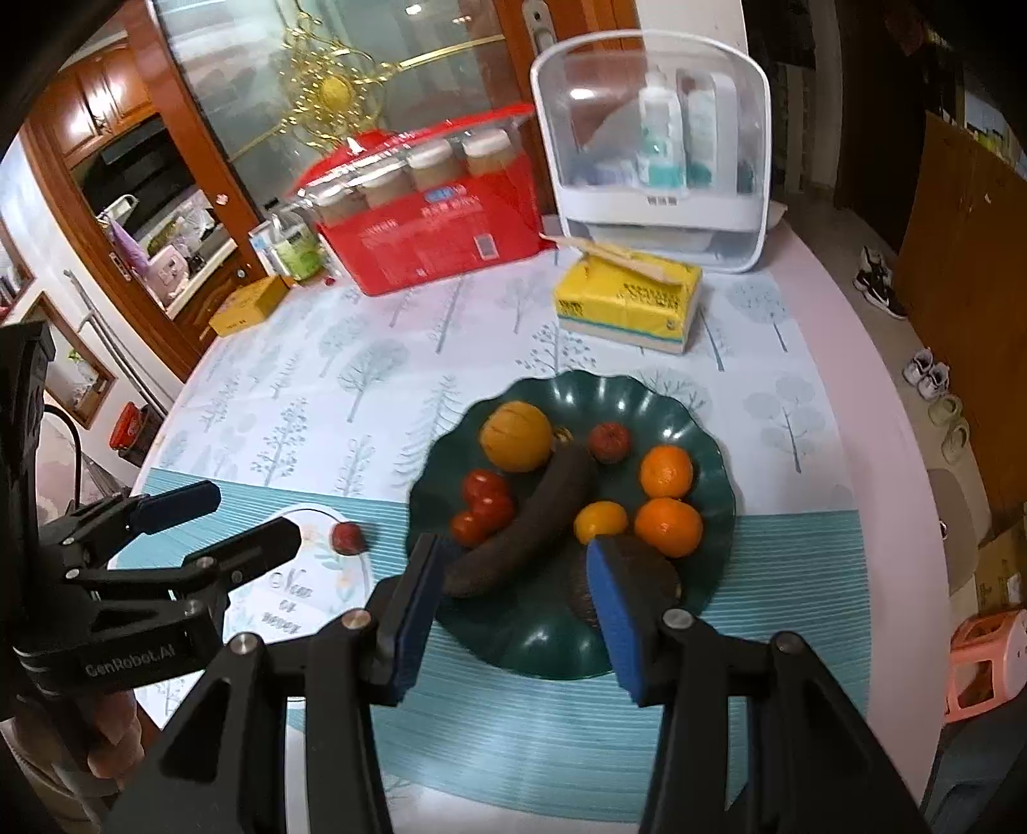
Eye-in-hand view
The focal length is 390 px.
(1) Measuring in pixels up from the bottom edge of the photo, is the large yellow fruit at (515, 438) at a greater height than the red package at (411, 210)?
Solution: no
(2) If the rule is 'grab the large yellow fruit at (515, 438) unless it is closer to the camera than the red package', should the large yellow fruit at (515, 438) be grabbed?
Solution: no
(3) If you widened the canvas to add room next to the yellow tissue pack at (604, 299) on the side away from the red package, which edge would you extend, right or left?
Solution: right
(4) Suppose a tracker confused the two and placed the yellow tissue pack at the red package's location. In the image, is its error toward the left or right?
Solution: left
(5) Under the rule 'ignore the red package unless it is the farther of it and the large yellow fruit at (515, 438) from the lens', is the red package ignored?
Solution: no
(6) Rejecting the object shown higher in the frame, which of the yellow tissue pack or the large yellow fruit at (515, 438) would be chosen?
Solution: the large yellow fruit
